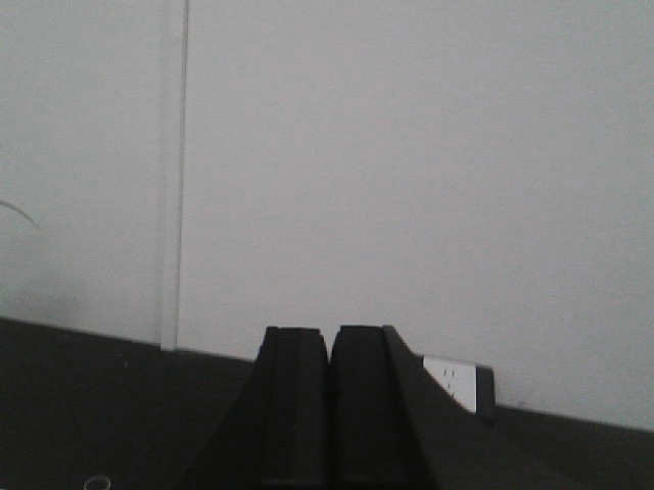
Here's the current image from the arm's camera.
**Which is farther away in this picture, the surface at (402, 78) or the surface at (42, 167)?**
The surface at (42, 167)

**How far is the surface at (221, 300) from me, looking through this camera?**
Roughly 0.919 metres

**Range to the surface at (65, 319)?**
Roughly 0.982 metres

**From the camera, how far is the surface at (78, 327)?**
Roughly 0.981 metres

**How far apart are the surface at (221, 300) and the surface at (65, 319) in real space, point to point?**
Roughly 0.320 metres

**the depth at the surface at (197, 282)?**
Roughly 0.920 metres

